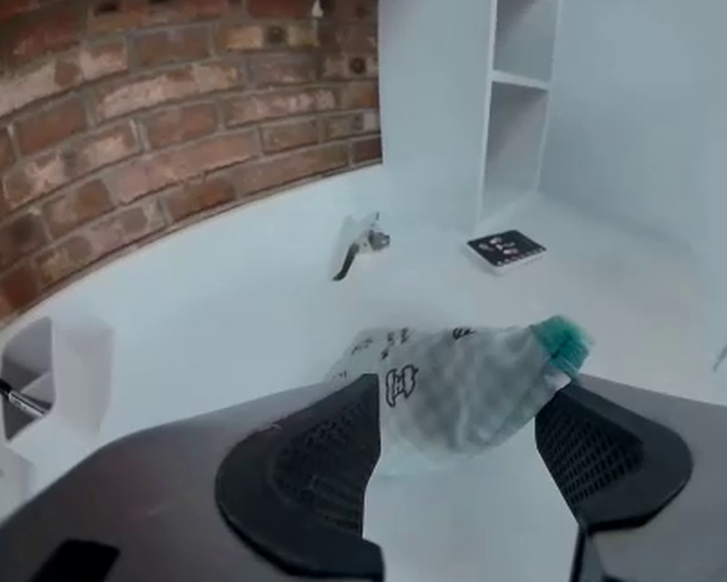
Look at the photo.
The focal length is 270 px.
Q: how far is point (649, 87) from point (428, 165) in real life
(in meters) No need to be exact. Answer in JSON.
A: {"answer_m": 0.49}
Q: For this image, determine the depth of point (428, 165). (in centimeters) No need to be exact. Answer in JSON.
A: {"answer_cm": 42}
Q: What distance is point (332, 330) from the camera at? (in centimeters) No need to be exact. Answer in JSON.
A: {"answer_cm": 31}
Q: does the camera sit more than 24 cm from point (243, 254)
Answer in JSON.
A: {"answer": true}
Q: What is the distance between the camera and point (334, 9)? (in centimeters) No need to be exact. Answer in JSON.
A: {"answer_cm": 37}
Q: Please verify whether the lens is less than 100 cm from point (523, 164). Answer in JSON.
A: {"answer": true}
